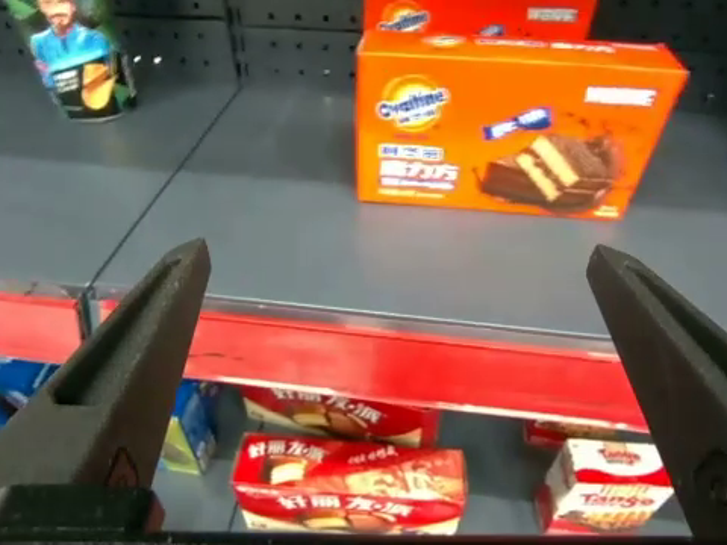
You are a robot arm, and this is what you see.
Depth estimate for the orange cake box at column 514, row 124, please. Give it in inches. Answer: 11.1 inches
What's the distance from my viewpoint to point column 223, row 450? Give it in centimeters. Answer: 61.1 centimeters
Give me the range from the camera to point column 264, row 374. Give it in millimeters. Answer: 275 millimeters
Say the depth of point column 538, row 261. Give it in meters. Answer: 0.294 meters
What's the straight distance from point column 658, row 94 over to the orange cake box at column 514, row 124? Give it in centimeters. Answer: 7.4 centimeters
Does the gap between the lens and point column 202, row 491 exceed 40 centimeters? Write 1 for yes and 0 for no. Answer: 1
